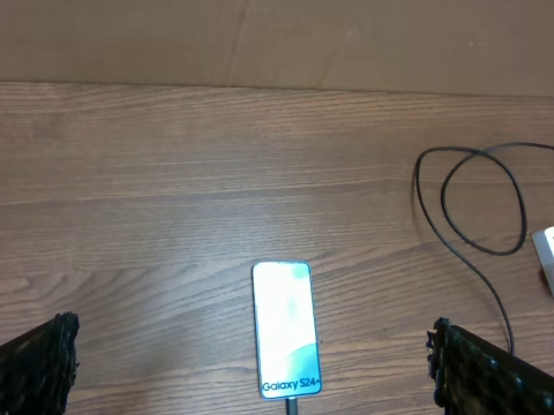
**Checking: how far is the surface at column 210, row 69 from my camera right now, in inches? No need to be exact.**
20 inches.

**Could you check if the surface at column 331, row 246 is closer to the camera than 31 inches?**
Yep.

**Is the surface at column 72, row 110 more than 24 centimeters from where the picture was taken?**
Yep.

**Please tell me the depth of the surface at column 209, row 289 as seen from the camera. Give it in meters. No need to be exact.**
0.45 meters.

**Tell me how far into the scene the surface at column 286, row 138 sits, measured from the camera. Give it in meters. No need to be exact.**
0.55 meters.

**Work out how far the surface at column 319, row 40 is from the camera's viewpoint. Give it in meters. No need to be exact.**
0.50 meters.

